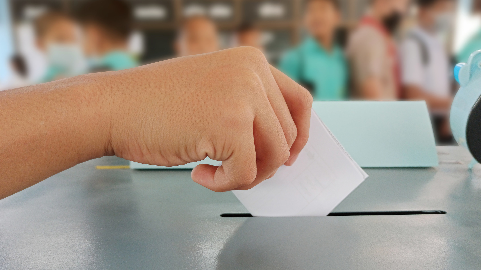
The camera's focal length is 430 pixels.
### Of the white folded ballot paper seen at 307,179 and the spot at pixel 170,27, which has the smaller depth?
It's the white folded ballot paper seen at 307,179.

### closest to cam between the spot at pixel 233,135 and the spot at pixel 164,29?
I'd say the spot at pixel 233,135.

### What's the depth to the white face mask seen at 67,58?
Approximately 1.281 meters.

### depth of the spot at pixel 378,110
0.375 meters or so.

